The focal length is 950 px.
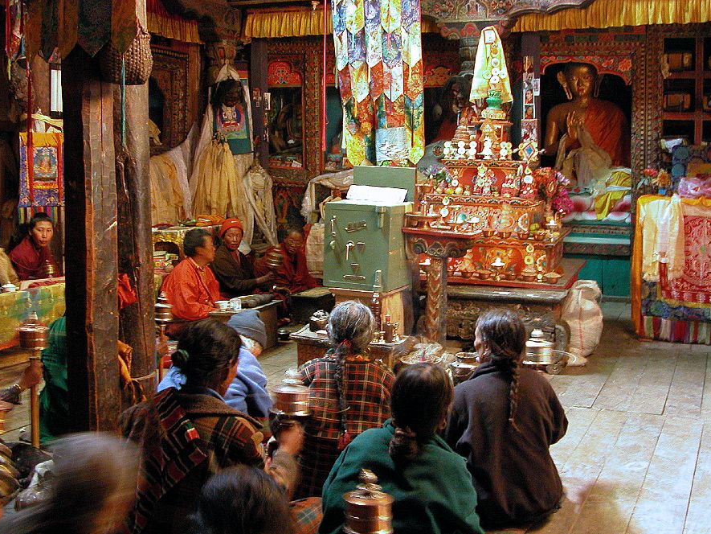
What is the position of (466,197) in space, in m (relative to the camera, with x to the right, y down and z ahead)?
(0.99, -0.62, 8.48)

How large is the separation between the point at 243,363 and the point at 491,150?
494 cm

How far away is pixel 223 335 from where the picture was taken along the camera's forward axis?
9.75 feet

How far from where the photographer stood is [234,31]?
455 inches

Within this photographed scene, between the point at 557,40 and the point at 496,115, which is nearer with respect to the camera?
the point at 496,115

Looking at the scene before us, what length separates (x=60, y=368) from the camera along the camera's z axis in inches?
177

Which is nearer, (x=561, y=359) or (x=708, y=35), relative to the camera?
(x=561, y=359)

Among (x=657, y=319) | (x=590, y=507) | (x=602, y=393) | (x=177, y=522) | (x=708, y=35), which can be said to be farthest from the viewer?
(x=708, y=35)

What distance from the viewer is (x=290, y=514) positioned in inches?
80.2

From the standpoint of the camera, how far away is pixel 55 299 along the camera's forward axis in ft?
24.9

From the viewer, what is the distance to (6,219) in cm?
927

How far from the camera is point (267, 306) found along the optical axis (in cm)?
850

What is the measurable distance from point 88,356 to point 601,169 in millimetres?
8685

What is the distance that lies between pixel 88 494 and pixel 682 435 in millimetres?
4806

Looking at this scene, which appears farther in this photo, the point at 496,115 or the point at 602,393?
the point at 496,115

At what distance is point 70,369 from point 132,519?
1184 millimetres

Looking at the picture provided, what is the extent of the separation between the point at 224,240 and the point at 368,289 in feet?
8.40

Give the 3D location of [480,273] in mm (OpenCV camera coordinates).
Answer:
(1095, 60, 8282)

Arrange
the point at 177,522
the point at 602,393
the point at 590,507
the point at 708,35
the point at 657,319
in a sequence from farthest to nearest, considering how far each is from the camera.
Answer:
the point at 708,35
the point at 657,319
the point at 602,393
the point at 590,507
the point at 177,522

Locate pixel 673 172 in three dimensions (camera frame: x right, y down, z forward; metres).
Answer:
(3.33, -0.99, 9.89)

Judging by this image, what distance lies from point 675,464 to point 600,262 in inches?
224

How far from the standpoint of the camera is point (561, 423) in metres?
4.42

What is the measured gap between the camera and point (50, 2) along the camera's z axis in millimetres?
3897
